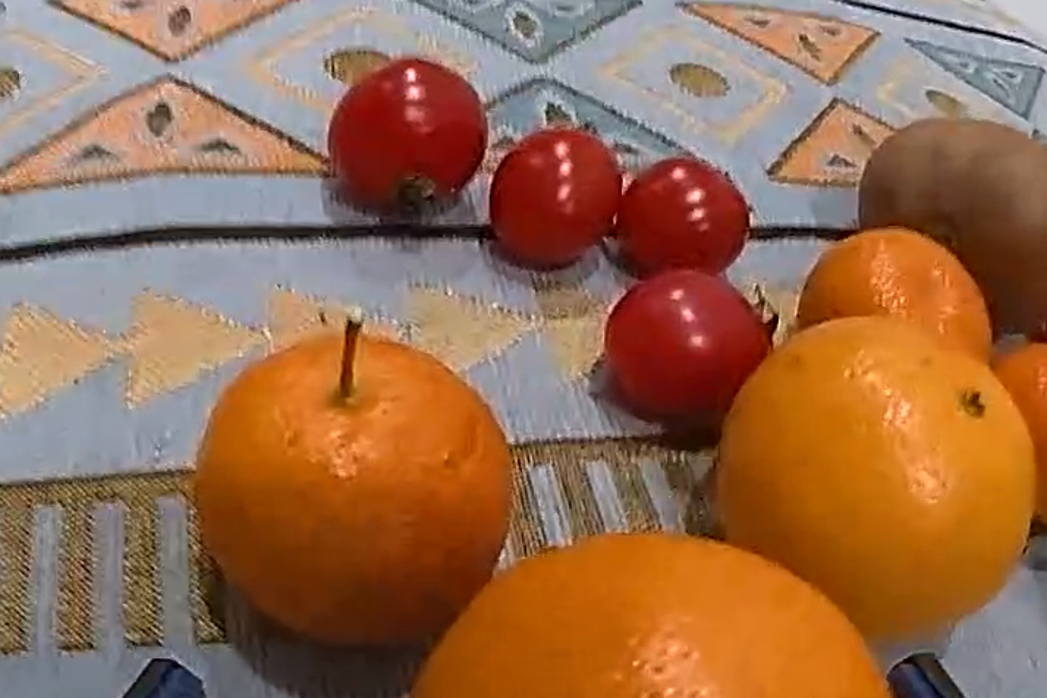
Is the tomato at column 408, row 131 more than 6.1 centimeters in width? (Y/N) N.
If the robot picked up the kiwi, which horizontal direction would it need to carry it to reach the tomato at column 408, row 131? left
